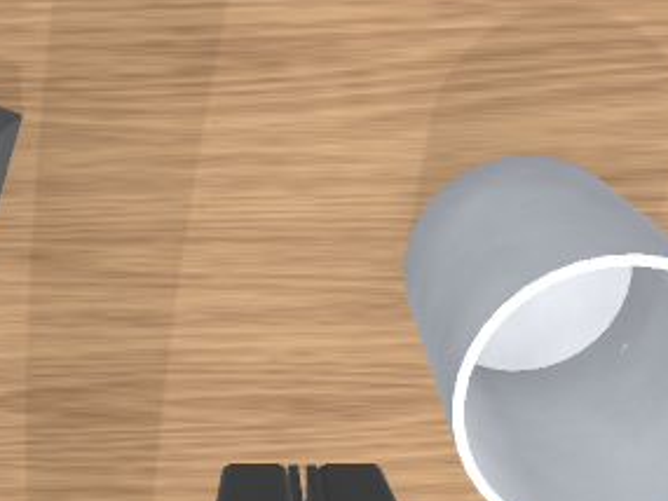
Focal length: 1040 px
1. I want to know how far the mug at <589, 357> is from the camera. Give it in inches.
Approx. 14.9 in
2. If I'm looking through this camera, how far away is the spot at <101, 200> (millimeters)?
Approx. 364 mm
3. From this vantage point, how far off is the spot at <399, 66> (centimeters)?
Approx. 35.6 cm
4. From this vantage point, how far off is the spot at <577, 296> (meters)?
Approx. 0.380 m
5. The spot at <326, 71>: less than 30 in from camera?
Yes
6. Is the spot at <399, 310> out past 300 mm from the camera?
Yes
